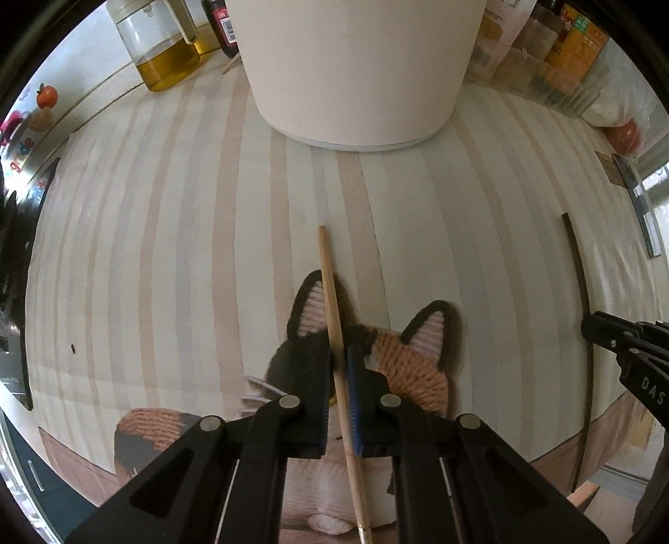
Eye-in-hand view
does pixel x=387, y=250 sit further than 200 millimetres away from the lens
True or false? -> false
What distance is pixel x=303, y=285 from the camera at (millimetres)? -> 137 millimetres.
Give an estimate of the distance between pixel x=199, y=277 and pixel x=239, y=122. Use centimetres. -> Close to 12.6 centimetres.
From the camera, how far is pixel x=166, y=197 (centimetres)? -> Close to 15.0 centimetres.
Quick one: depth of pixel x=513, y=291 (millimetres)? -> About 134 millimetres from the camera.
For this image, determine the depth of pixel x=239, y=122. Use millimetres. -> 160 millimetres, roughly.
